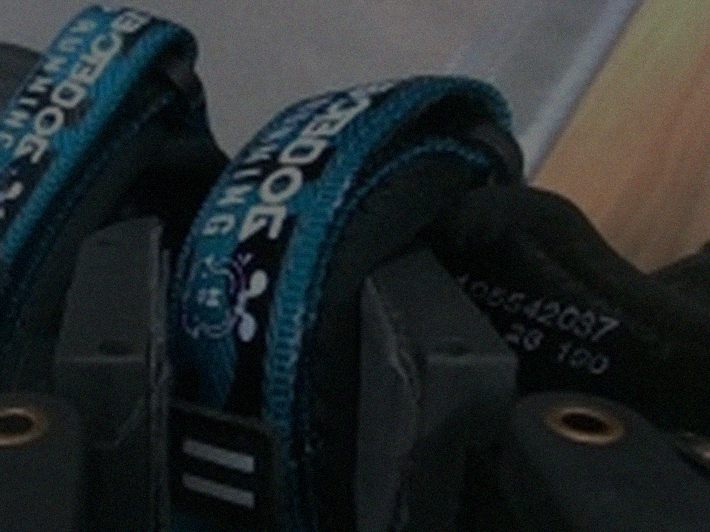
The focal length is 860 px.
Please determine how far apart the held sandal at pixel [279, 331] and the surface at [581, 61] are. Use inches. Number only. 6.9
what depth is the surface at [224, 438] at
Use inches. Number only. 3.7
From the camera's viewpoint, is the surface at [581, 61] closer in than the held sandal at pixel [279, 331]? No
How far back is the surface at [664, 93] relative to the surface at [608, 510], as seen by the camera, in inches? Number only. 16.4
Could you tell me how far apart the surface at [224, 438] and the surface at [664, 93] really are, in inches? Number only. 17.3
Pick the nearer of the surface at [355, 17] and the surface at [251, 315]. surface at [251, 315]
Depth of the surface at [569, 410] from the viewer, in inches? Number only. 3.2
